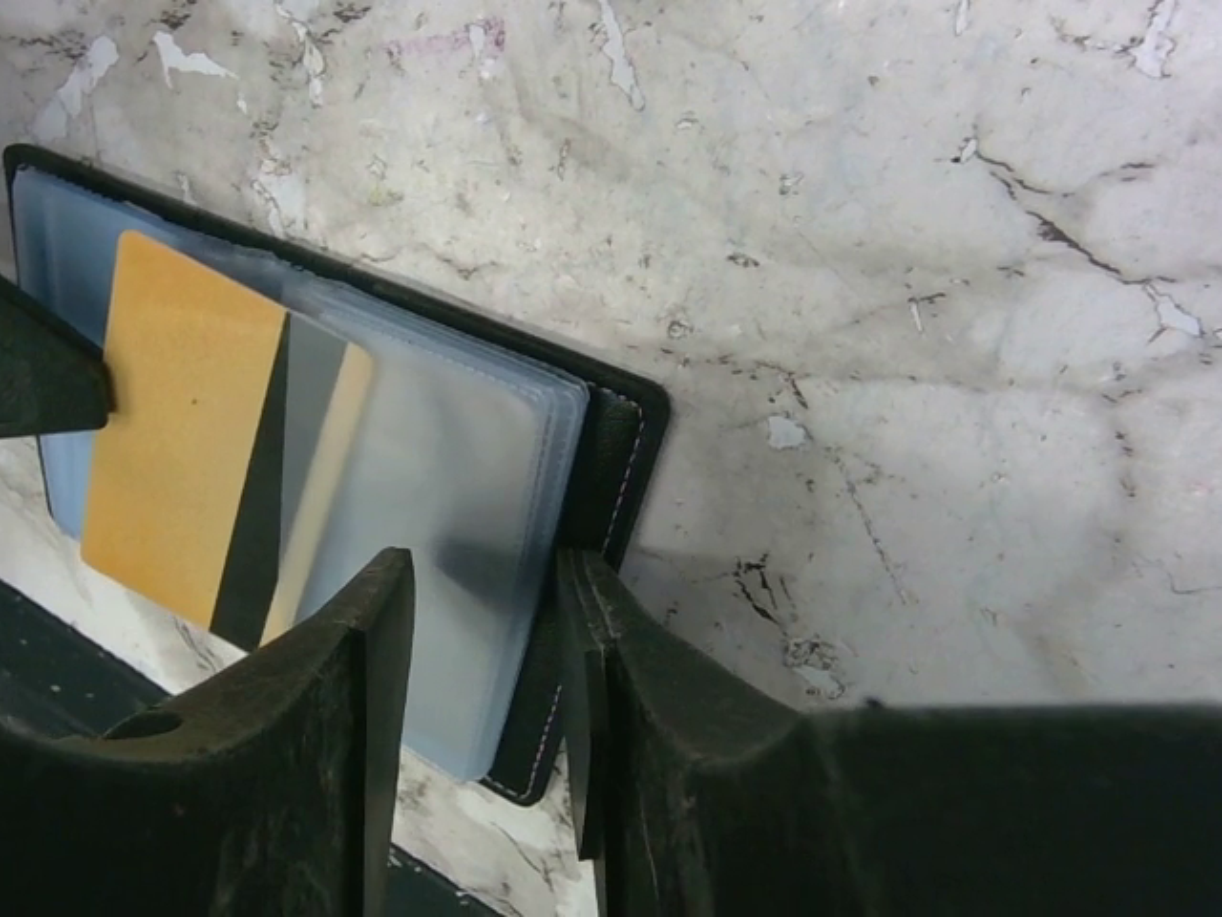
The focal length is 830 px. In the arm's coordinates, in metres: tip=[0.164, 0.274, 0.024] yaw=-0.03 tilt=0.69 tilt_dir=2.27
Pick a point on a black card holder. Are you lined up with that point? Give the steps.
Black card holder: pixel (629, 409)
Where the gripper would land if lowered straight down: (499, 556)
Gap right in the picture: about 0.021 m
Gap up in the picture: about 0.030 m
Picture right, in the arm's axes = (cos(yaw), sin(yaw)) = (cos(-0.03), sin(-0.03)) = (1.000, -0.030)
Picture up, in the arm's axes = (-sin(yaw), cos(yaw)) = (0.030, 1.000)
Move = gap right * picture right + gap up * picture up = 0.021 * (1.000, -0.030) + 0.030 * (0.030, 1.000) = (0.022, 0.029) m
Target = tip + move = (0.164, 0.274) + (0.022, 0.029) = (0.186, 0.303) m
Distance to move = sqrt(0.022^2 + 0.029^2) = 0.036 m
Lined up (within 0.02 m)? 0.036 >= 0.02, so no
